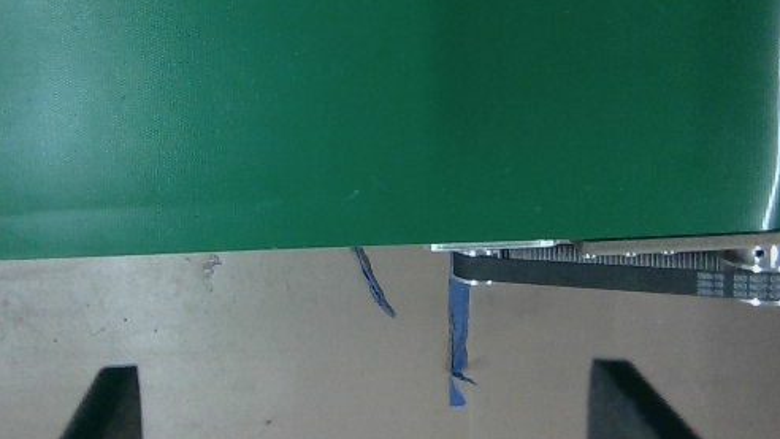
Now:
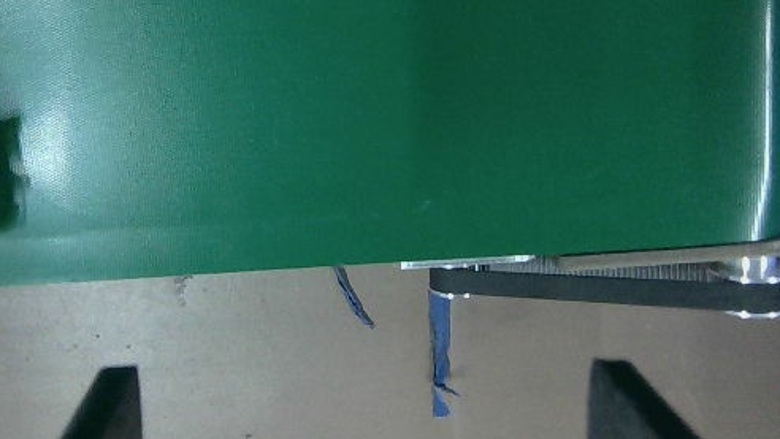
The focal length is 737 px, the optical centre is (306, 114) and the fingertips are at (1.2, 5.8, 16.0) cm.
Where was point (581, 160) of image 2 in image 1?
[596, 150]
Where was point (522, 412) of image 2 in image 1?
[537, 404]
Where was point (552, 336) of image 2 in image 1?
[567, 328]
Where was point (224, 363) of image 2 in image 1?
[248, 349]
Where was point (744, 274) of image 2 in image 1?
[755, 264]
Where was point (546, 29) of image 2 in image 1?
[560, 29]
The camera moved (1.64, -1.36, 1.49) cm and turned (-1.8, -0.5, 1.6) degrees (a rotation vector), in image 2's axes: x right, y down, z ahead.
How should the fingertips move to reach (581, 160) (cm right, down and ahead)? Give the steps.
Match in image 1: (596, 150)
Lens distortion: small
With the camera's turn undone = (596, 150) rotated by (1.8, 0.5, -1.6) degrees = (604, 119)
Parallax in y = 119 - 160 = -41 px
Pixels from centre = 119 - 114 = 5 px
Depth = (focal length × move down - pixels from centre × move ahead) / parallax = (737 × (-1.36) - 5 × 1.49) / (-41) = (-1002.32 - 7.45) / (-41) = -1009.77 / (-41) = 24.6 cm
Right of the camera = (x - centre x) × depth / focal length = (581 - 306) × 24.6 / 737 = 9.2 cm
Down from the camera = (y - centre y) × depth / focal length = (160 - 114) × 24.6 / 737 = 1.5 cm
Offset = (right, down, depth) - fingertips = (9.2, 1.5, 24.6) - (1.2, 5.8, 16.0) = (8.0, -4.3, 8.6) cm
Between the fingers? no
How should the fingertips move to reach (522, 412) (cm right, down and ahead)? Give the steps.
Match in image 1: (537, 404)
Lens distortion: small
With the camera's turn undone = (537, 404) rotated by (1.8, 0.5, -1.6) degrees = (549, 372)
Parallax in y = 372 - 412 = -40 px
Pixels from centre = 372 - 114 = 258 px
Depth = (focal length × move down - pixels from centre × move ahead) / parallax = (737 × (-1.36) - 258 × 1.49) / (-40) = (-1002.32 - 384.42) / (-40) = -1386.74 / (-40) = 34.7 cm
Right of the camera = (x - centre x) × depth / focal length = (522 - 306) × 34.7 / 737 = 10.2 cm
Down from the camera = (y - centre y) × depth / focal length = (412 - 114) × 34.7 / 737 = 14.0 cm
Offset = (right, down, depth) - fingertips = (10.2, 14.0, 34.7) - (1.2, 5.8, 16.0) = (9.0, 8.2, 18.7) cm
Between the fingers? no
